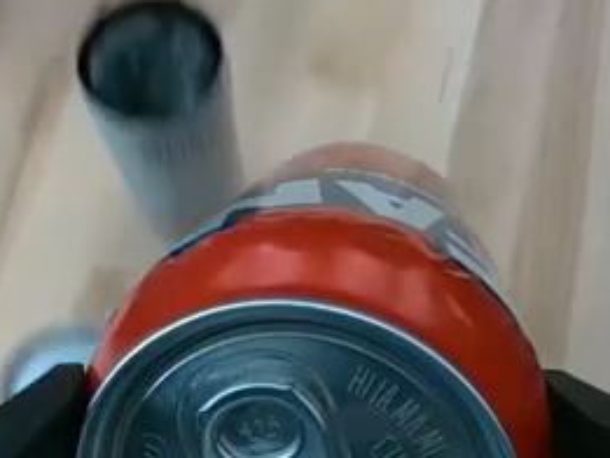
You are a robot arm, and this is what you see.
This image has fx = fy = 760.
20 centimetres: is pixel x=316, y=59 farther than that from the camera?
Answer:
Yes.
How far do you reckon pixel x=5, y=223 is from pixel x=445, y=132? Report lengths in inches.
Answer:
Close to 10.0 inches.
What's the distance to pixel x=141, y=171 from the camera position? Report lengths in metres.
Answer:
Approximately 0.305 metres.
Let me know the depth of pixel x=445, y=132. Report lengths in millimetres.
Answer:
Close to 444 millimetres.
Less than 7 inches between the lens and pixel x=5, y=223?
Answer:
No.
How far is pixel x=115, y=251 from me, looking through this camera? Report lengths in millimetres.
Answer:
It's about 413 millimetres away.
